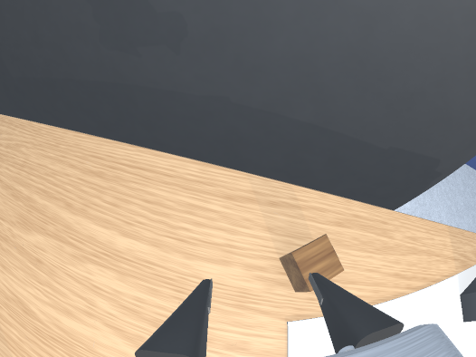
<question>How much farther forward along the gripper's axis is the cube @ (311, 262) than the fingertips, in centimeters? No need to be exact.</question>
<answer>7 centimeters.</answer>
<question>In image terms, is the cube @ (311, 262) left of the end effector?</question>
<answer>No.</answer>
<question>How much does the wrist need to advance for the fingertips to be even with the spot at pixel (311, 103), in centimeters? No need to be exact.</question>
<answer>32 centimeters.</answer>
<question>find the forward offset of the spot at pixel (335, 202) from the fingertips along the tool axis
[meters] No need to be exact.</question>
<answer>0.16 meters.</answer>
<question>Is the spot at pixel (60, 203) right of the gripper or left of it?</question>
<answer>Left.</answer>
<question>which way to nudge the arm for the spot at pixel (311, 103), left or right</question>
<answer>Right.</answer>
